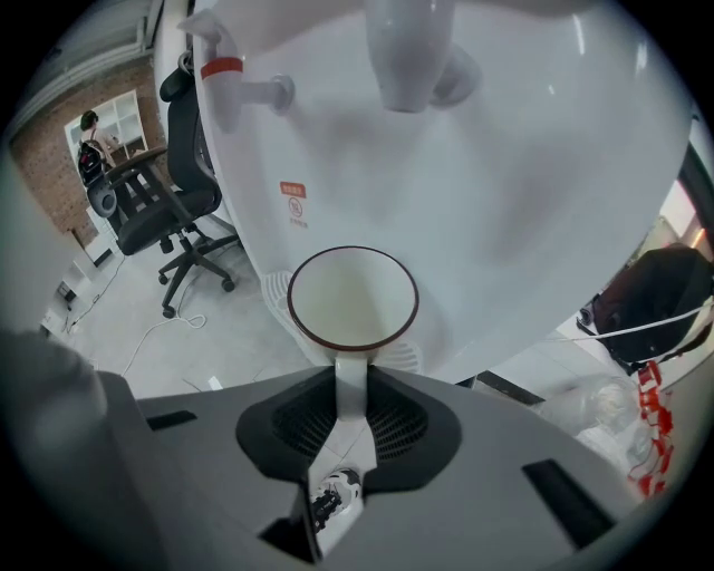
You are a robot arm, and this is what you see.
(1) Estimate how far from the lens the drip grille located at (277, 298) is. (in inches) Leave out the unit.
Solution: 8.7
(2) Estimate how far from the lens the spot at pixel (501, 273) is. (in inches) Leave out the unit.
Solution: 2.8
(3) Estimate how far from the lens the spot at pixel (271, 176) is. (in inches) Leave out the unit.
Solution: 4.9
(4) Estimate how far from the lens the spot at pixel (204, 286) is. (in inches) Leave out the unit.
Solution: 30.4
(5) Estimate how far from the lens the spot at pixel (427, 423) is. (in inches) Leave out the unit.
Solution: 1.9
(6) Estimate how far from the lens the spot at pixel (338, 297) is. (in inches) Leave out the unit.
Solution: 4.2
